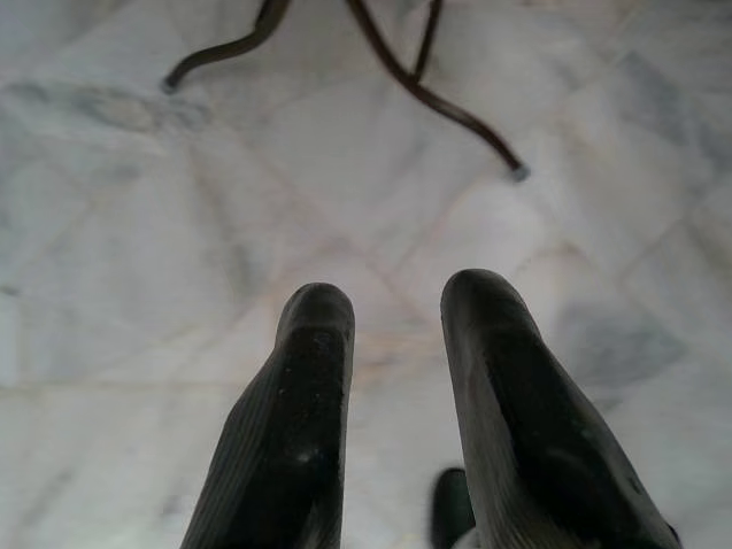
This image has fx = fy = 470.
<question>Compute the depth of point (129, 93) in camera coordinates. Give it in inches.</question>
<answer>32.7 inches</answer>
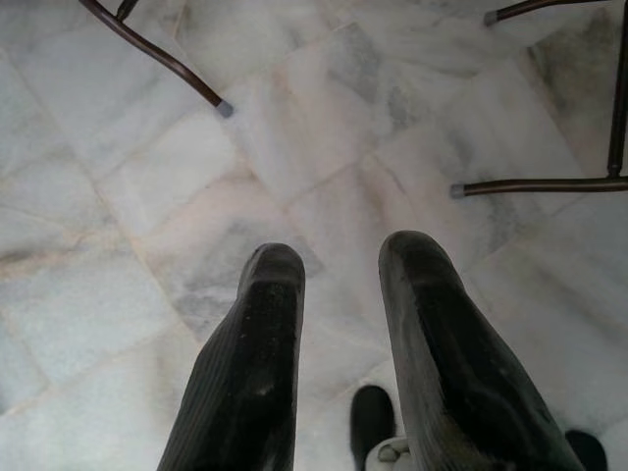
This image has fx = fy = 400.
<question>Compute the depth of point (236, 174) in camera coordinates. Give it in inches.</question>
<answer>28.8 inches</answer>
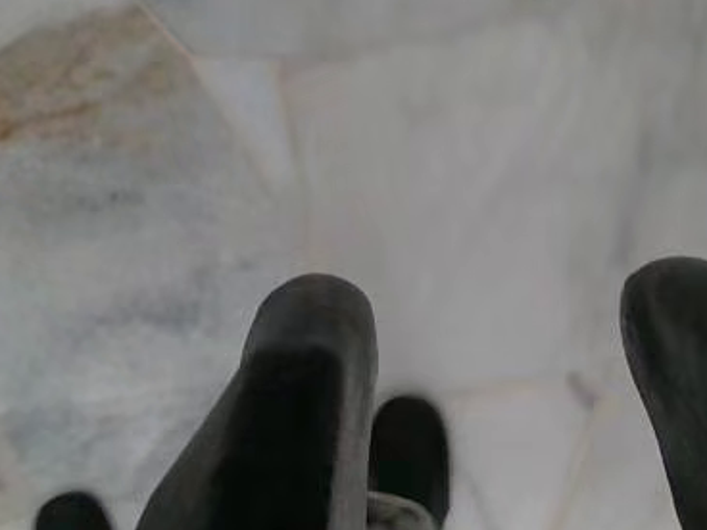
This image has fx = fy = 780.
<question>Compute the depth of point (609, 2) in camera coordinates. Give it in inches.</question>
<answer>25.6 inches</answer>
